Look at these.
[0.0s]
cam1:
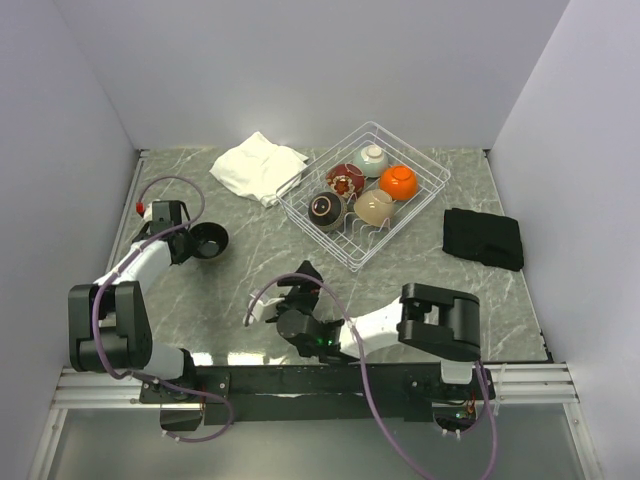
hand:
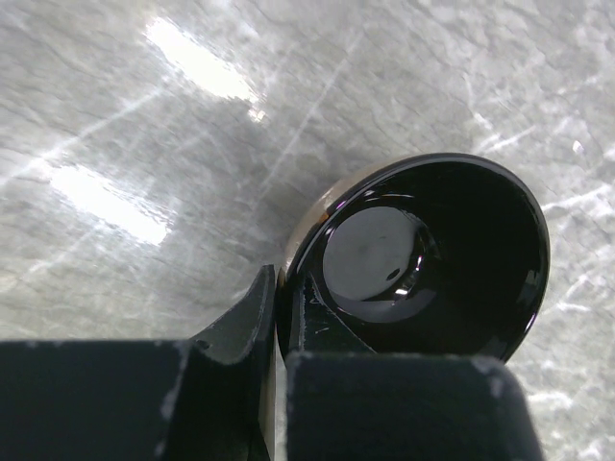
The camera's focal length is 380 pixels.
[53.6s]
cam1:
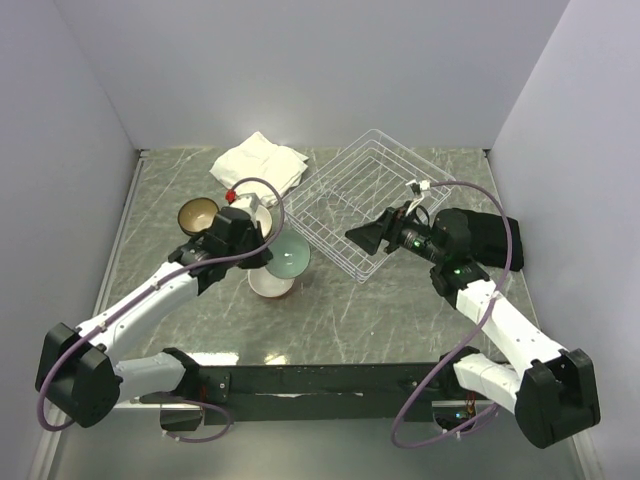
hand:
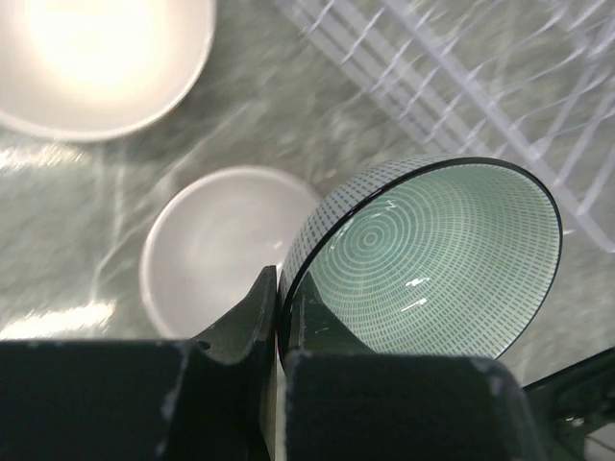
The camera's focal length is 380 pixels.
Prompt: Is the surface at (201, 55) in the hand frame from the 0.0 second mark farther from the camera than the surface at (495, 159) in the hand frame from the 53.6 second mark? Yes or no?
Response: Yes.

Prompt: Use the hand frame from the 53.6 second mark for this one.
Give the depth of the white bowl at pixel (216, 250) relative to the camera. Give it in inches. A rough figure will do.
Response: 10 in.

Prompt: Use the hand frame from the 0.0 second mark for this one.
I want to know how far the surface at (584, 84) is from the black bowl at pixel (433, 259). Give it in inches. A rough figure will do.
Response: 5 in.

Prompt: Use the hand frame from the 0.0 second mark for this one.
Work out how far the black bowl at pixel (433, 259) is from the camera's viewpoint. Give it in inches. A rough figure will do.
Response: 8 in.

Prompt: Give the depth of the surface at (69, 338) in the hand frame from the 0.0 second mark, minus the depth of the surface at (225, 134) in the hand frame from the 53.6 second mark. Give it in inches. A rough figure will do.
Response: -3 in.

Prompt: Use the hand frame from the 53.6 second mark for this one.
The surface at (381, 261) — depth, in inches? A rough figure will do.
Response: 7 in.

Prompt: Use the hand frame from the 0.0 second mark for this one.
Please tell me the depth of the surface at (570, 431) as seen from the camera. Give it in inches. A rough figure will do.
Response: 11 in.

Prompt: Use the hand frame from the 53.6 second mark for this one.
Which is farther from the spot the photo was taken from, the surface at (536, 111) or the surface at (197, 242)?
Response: The surface at (536, 111).

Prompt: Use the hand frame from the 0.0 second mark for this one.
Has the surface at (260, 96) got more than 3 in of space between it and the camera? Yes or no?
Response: Yes.

